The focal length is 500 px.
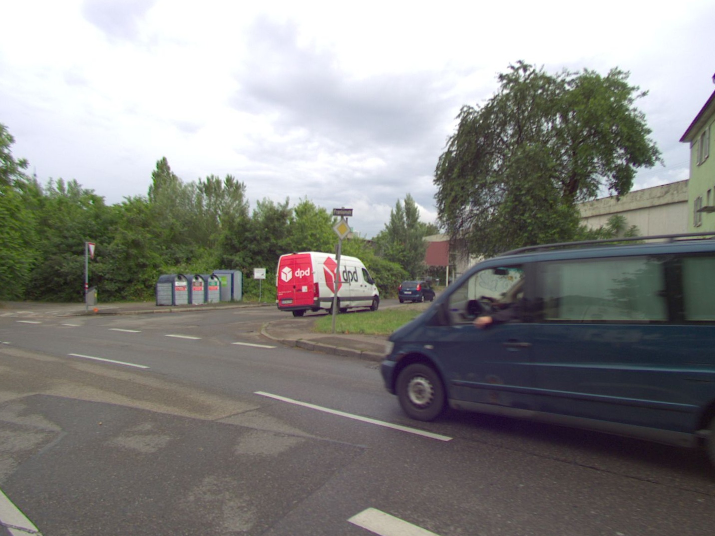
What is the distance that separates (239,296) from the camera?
30.5m

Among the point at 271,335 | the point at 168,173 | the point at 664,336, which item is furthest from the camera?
the point at 168,173

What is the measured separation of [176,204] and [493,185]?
3223cm

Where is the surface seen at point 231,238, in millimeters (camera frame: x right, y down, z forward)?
(-8699, -1961, 34732)

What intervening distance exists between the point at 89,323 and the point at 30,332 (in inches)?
111

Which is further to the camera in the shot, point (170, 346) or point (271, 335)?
point (271, 335)

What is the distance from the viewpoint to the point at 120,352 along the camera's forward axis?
10729 millimetres

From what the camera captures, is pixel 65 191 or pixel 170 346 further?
pixel 65 191

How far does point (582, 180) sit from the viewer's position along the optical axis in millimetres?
12848

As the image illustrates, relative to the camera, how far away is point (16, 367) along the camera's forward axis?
893cm

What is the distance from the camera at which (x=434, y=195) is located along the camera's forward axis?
16.7 m

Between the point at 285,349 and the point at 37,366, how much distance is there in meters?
4.71

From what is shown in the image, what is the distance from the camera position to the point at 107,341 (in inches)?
516

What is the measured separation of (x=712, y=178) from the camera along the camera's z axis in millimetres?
21344

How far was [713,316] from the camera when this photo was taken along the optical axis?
143 inches

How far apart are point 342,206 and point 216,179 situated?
32.8m

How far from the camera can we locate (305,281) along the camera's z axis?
19.6 m

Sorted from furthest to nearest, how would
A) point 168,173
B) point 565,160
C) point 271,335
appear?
point 168,173 > point 565,160 > point 271,335

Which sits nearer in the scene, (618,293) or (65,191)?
(618,293)

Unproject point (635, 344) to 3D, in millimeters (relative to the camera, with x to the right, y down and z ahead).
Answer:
(2252, 605, 3979)

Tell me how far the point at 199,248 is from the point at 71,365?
103ft

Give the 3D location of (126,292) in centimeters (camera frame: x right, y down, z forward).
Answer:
(-1530, 160, 3326)

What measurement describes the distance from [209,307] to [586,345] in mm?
24437
